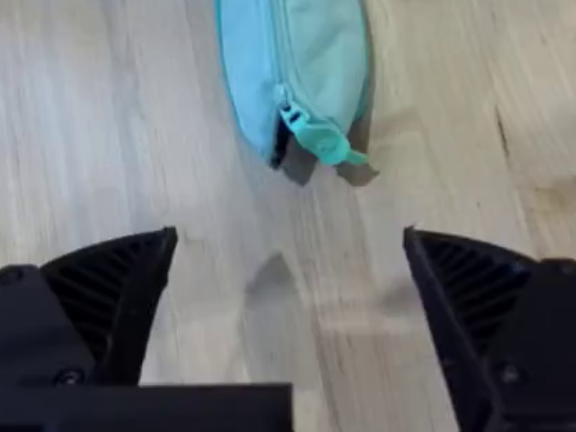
| point-to-point distance the zip at (283, 37)–the spot at pixel (553, 47) | 162mm |
| the spot at pixel (113, 91) distance to camera | 367mm |
| the zip at (283, 37) depth estimate | 246mm |
| the spot at pixel (126, 160) depth estimate | 361mm |
| extra depth of the spot at pixel (420, 29) over the spot at pixel (319, 61) | 58mm |
| sensor-to-spot at pixel (553, 47) distance | 290mm |
